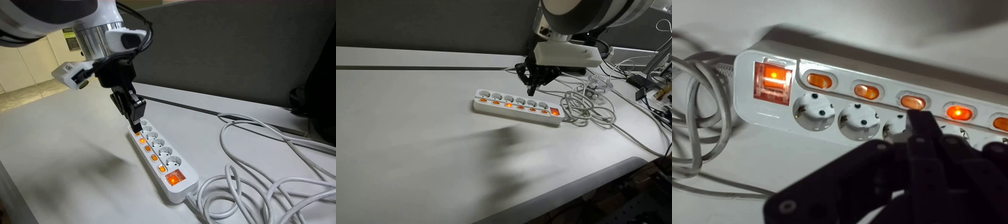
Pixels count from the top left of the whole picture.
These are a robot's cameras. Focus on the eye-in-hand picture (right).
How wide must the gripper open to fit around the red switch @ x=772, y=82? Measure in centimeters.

3.2 centimeters

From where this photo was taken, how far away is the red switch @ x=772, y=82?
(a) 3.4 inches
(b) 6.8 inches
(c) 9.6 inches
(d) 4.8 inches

(c)

